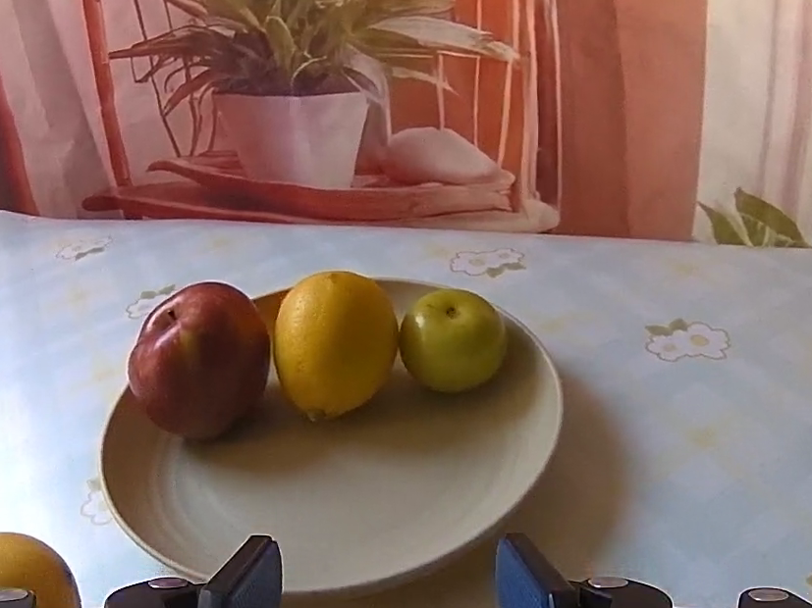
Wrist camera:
The green apple seen at 453,340 is at a depth of 0.31 m.
The Euclidean distance from the green apple seen at 453,340 to the red apple seen at 199,360 measures 0.11 m.
As the crow flies, the table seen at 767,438 to the yellow lemon seen at 337,342 is 0.19 m.
The photo places the cream plate at a depth of 0.29 m.
In reality, the green apple seen at 453,340 is 0.05 m wide.
